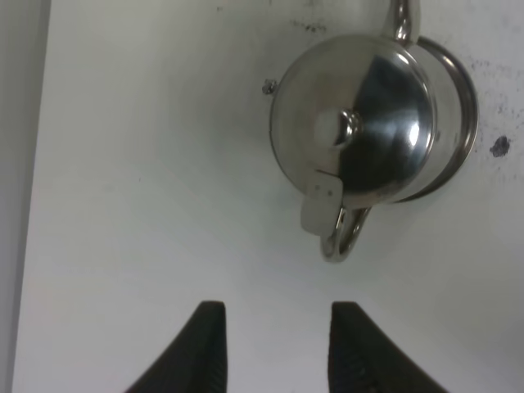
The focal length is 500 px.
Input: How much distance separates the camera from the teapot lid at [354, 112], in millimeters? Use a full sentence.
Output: The estimated depth of the teapot lid at [354, 112] from the camera is 209 millimeters.
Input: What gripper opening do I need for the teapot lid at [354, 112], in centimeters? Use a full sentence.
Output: To fit around the teapot lid at [354, 112], the fingers should spread 7.3 centimeters.
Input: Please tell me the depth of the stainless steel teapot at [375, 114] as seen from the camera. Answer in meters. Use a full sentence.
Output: The camera is separated from the stainless steel teapot at [375, 114] by 0.208 meters.
